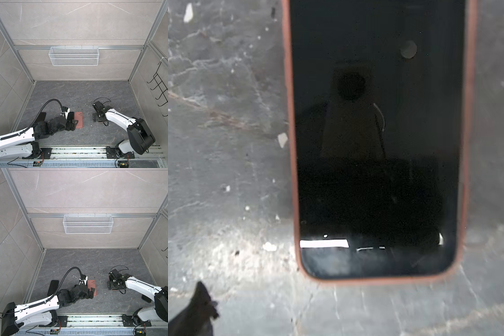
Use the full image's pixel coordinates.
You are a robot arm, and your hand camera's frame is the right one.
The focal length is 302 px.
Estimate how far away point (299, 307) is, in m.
0.145
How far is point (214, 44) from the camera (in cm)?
12.8
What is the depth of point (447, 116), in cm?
13.5
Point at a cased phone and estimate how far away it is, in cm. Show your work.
Position in the image: (376, 78)
Edge pixels: (286, 82), (472, 78)
Span in the image = √((472 - 286)² + (82 - 78)²) = 186 px
Actual span ≈ 8.2 cm
Distance = focal length · actual span / span in the image = 302 · 8.2 / 186 = 13.3 cm
